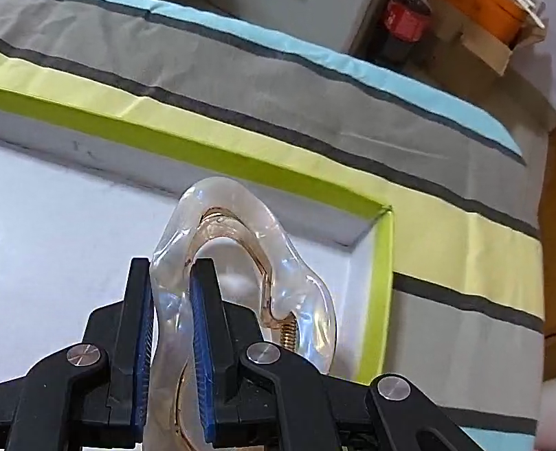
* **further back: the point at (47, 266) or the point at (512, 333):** The point at (512, 333).
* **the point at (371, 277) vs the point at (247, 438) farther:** The point at (371, 277).
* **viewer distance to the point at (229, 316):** 9.3 centimetres.
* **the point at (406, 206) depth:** 19.4 centimetres.
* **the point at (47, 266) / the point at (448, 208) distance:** 18.2 centimetres.
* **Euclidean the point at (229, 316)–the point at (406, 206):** 12.7 centimetres.
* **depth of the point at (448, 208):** 20.1 centimetres.
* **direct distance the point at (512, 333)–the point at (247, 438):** 16.7 centimetres.
